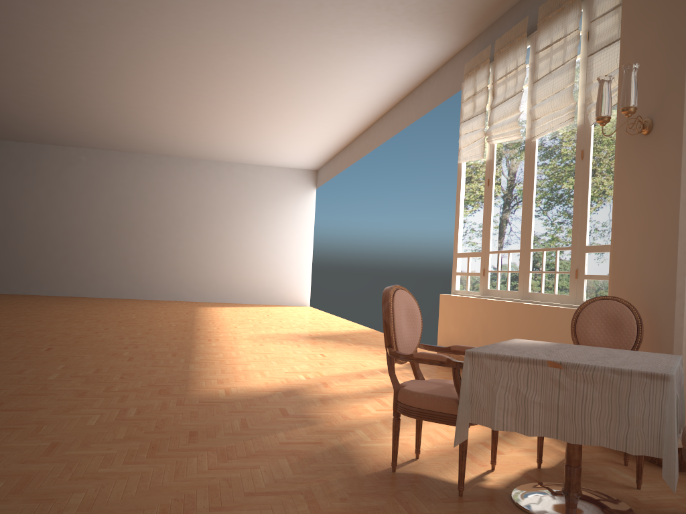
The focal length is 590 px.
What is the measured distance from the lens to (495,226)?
21.0 ft

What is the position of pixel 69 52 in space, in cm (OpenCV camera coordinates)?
(-400, -310, 868)

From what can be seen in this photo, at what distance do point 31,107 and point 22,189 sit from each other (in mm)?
4406

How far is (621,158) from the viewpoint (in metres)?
3.75

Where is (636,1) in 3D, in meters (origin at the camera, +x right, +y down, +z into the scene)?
(1.83, -1.64, 3.70)

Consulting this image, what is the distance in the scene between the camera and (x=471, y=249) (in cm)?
692

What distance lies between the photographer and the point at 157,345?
714 cm

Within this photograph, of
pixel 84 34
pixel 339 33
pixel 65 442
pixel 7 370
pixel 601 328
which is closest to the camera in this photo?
pixel 65 442

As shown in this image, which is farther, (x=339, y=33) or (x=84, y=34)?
(x=84, y=34)

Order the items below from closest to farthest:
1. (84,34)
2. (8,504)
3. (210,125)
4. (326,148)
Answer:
(8,504), (84,34), (210,125), (326,148)

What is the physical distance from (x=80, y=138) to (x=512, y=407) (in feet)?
48.5

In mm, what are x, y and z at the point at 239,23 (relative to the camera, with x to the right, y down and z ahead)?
(-1274, -2971, 7313)

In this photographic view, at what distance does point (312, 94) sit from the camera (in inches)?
397

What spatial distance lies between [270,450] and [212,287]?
1391 cm

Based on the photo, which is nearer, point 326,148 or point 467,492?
point 467,492

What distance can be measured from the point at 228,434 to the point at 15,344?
170 inches

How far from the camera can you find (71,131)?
1399 centimetres

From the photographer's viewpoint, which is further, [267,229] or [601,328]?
[267,229]

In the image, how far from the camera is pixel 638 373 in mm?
2174

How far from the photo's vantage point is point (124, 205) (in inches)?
638

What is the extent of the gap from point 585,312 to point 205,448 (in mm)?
2287

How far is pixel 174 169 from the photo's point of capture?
650 inches

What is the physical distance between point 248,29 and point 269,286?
10288 millimetres
